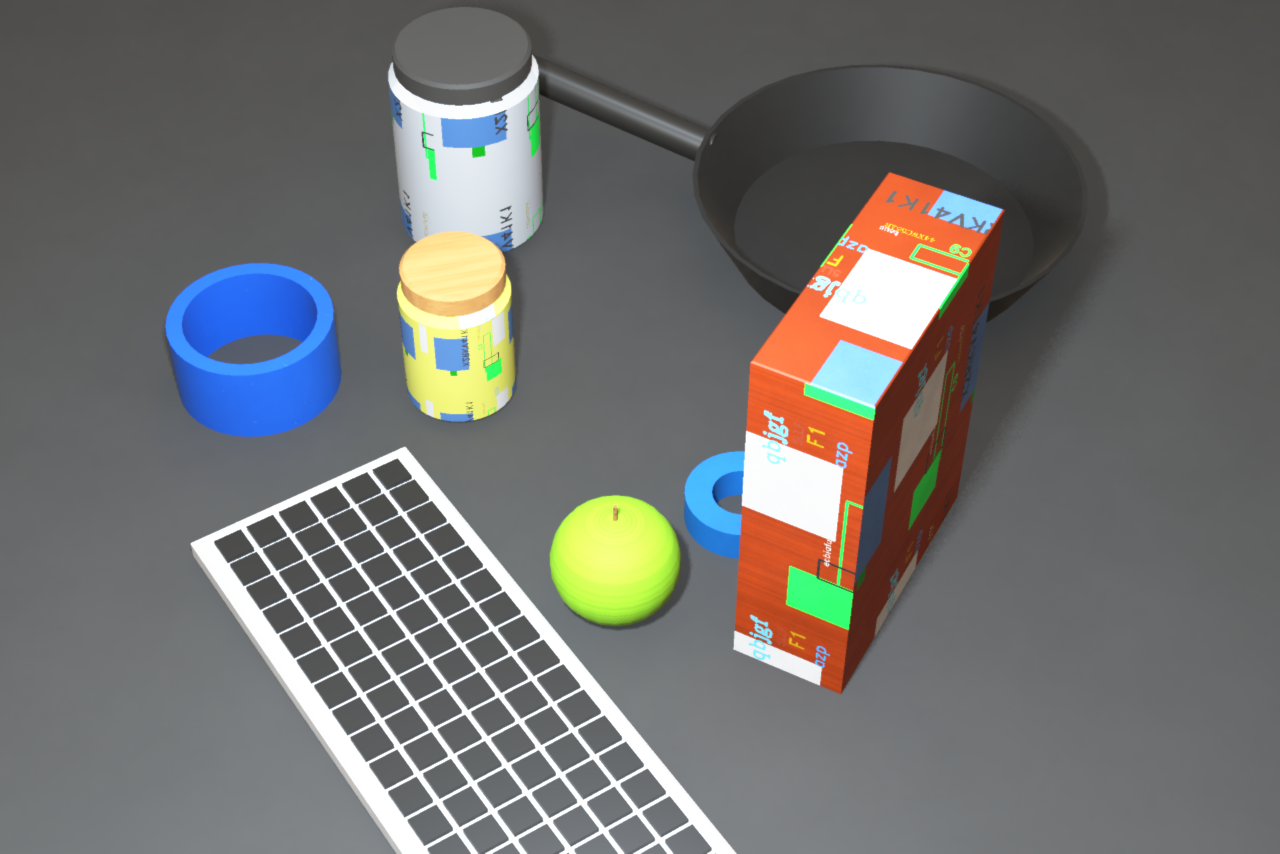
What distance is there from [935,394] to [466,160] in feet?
1.171

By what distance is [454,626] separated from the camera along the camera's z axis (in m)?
1.075

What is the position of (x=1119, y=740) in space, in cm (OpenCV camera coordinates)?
(23.8, 15.6, 104.8)

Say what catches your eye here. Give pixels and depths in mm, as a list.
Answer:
- keyboard [441,678]: 1056 mm

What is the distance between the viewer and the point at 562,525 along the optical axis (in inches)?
42.51

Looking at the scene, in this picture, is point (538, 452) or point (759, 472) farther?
point (538, 452)

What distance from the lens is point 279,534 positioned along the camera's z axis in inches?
44.05

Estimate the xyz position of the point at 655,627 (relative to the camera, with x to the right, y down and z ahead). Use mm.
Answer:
(8, 104, 1097)

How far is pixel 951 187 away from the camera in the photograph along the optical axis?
1346 mm

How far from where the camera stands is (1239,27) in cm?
147.9

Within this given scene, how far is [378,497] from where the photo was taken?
113.8cm

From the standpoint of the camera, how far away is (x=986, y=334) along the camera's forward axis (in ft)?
4.120

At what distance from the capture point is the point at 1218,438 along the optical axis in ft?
3.924

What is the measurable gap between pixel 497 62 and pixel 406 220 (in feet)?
0.429

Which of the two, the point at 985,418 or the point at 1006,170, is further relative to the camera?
the point at 1006,170

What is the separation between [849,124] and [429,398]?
14.40 inches

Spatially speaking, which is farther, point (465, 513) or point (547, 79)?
point (547, 79)

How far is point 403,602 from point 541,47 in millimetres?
515
